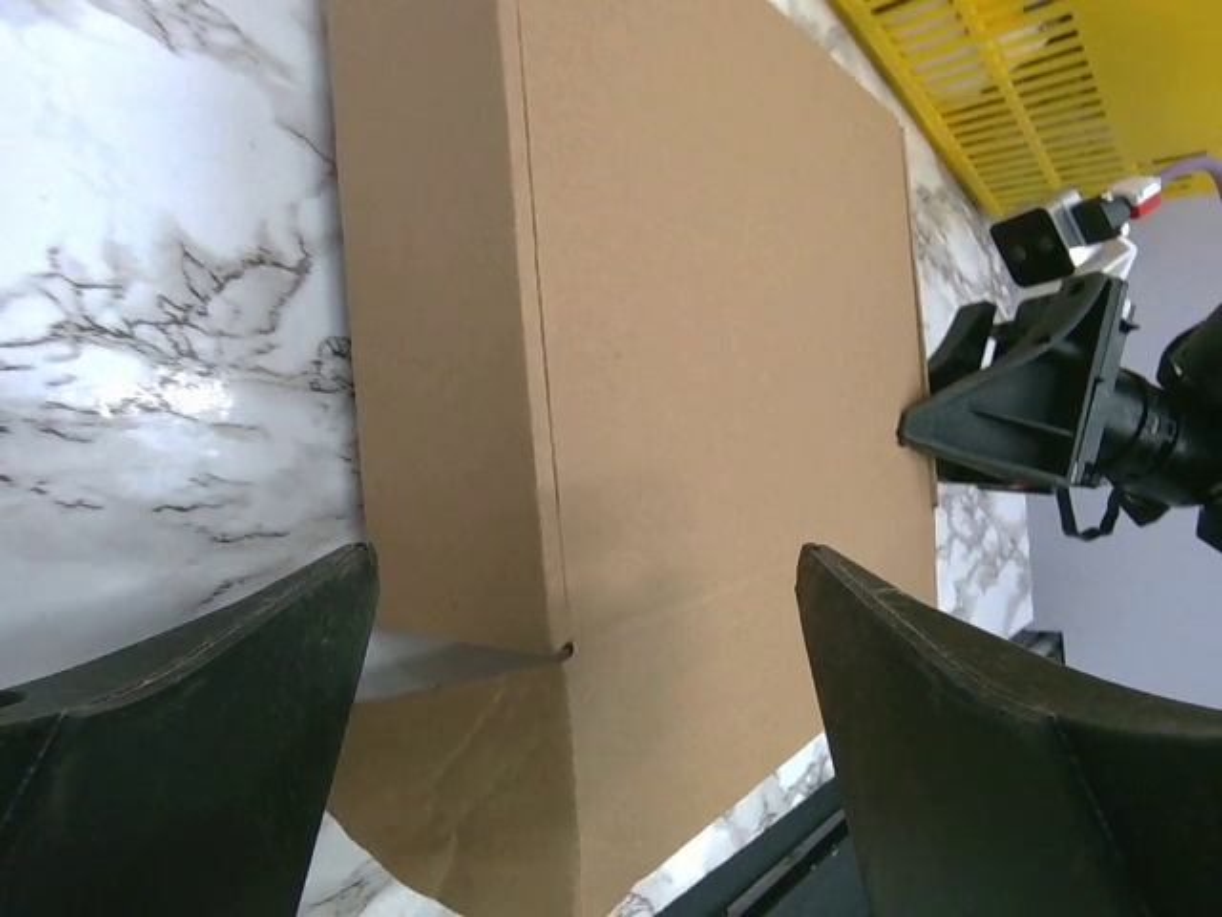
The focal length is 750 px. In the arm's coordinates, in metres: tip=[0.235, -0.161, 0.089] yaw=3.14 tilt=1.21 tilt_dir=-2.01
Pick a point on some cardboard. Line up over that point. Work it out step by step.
Cardboard: at (631, 256)
Where the gripper would land: (554, 562)
Error right in the picture ≈ 0.022 m
Error up in the picture ≈ 0.072 m
Picture right, in the arm's axes = (cos(yaw), sin(yaw)) = (cos(3.14), sin(3.14)) = (-1.000, 0.002)
Picture up, in the arm's axes = (-sin(yaw), cos(yaw)) = (-0.002, -1.000)
Move = error right · picture right + error up · picture up = 0.022 · (-1.000, 0.002) + 0.072 · (-0.002, -1.000) = (-0.022, -0.072) m
Goal = tip + move = (0.235, -0.161) + (-0.022, -0.072) = (0.213, -0.233) m
Distance to move = √((-0.022)² + (-0.072)²) = 0.075 m
Lined up already (within 0.02 m)? 0.075 ≥ 0.02, so no
